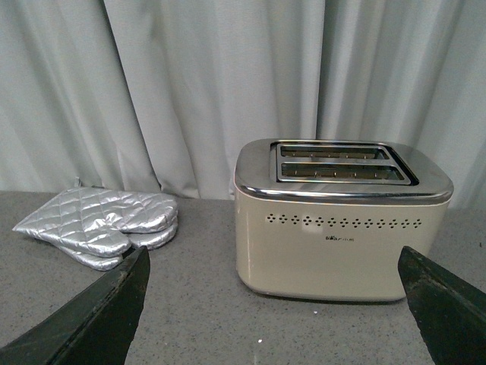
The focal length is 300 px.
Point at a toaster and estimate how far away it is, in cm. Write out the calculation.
Location: (328, 211)
Opposite edges: (235, 218), (439, 222)
Apparent size = √((439 − 235)² + (222 − 218)²) = 204 px
Physical size ≈ 23.1 cm
Depth = focal length × physical size / apparent size = 300 × 23.1 / 204 = 34.0 cm
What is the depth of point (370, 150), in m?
0.423
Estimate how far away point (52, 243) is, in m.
0.518
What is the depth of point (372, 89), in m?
0.551
